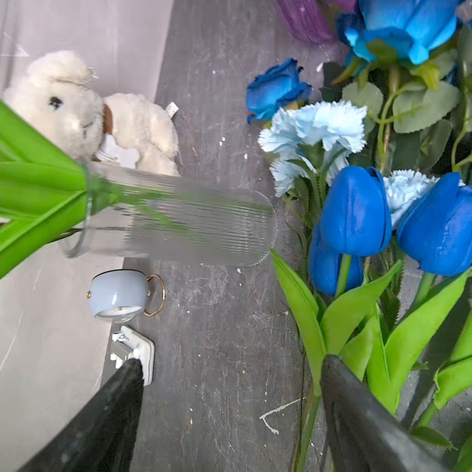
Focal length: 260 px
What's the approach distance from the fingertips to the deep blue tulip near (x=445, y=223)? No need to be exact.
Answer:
2 inches
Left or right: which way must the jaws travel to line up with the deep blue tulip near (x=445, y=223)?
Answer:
Right
